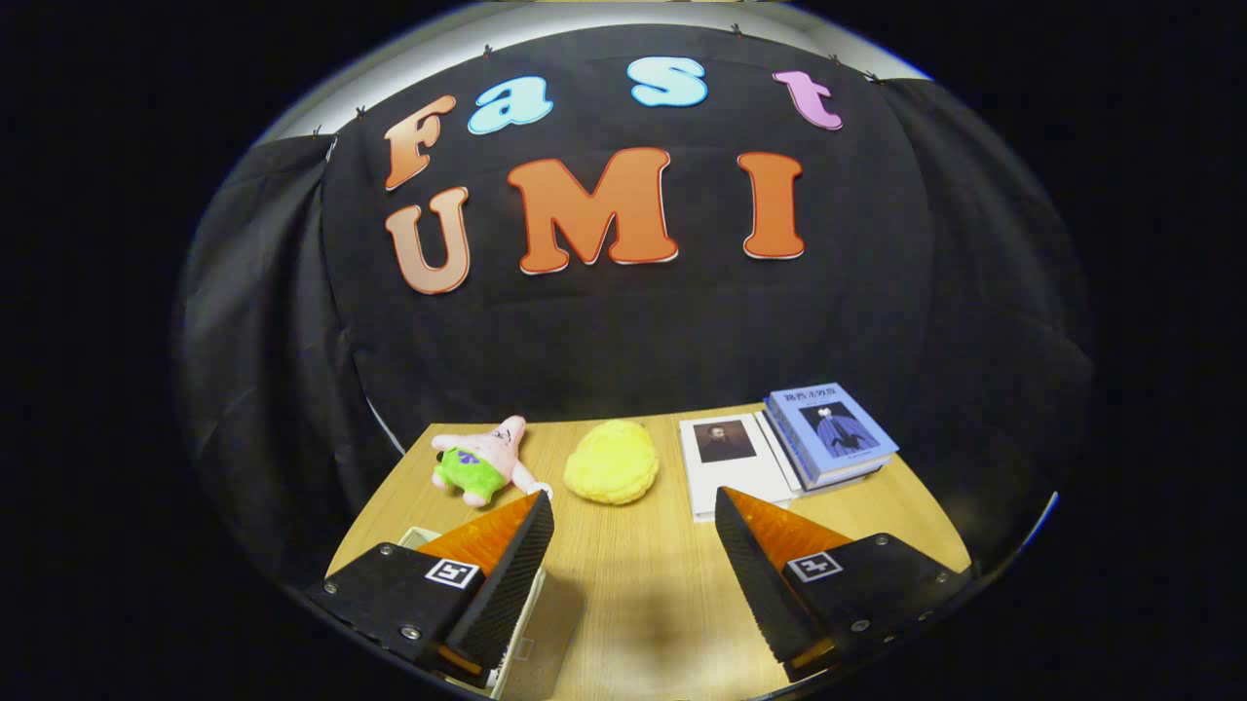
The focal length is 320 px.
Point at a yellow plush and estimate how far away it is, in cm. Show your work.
Location: (612, 461)
Edges: (573, 453), (657, 470)
Size in the image = sqrt((657 - 573)**2 + (470 - 453)**2) = 86 px
Real size ~ 13.5 cm
Depth = focal length * real size / size in the image = 320 * 13.5 / 86 = 50.2 cm
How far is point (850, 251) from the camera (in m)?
0.61
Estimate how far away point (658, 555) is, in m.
0.38
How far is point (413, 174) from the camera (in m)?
0.55
